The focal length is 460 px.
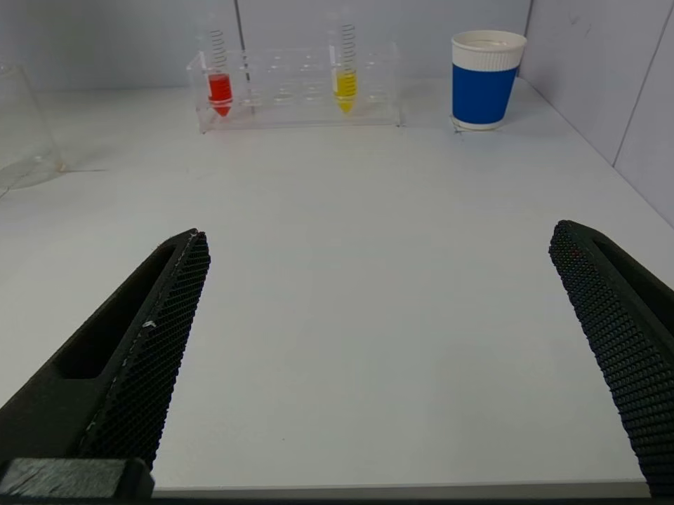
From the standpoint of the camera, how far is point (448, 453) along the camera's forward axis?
218 millimetres

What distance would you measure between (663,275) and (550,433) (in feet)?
0.558

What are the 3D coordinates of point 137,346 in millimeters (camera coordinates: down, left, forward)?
(17, 36, 84)

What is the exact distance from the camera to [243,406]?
245 millimetres

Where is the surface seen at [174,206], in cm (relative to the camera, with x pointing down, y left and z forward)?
(-4.1, 14.6, 41.5)

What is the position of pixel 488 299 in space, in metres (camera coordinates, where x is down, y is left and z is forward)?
(0.031, -0.101, 0.302)

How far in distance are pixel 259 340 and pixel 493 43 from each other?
42.3 cm

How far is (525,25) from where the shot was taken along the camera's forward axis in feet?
2.068

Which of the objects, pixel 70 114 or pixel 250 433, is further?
pixel 70 114

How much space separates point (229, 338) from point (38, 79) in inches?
24.88

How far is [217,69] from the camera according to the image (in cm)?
52.3

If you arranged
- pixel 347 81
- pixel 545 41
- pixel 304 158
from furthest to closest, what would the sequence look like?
pixel 545 41 → pixel 347 81 → pixel 304 158

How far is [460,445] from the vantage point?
0.221 m

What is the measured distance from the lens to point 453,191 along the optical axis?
41.5 centimetres

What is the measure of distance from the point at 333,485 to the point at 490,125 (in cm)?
43.0

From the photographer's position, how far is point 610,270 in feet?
0.319

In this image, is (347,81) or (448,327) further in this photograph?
(347,81)

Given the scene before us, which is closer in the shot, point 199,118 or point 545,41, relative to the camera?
point 199,118

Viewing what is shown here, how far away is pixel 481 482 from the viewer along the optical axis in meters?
0.206

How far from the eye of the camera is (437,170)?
447 millimetres

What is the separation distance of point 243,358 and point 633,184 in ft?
1.225

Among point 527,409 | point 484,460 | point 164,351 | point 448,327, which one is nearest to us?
point 164,351

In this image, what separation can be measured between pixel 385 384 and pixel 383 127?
1.176ft
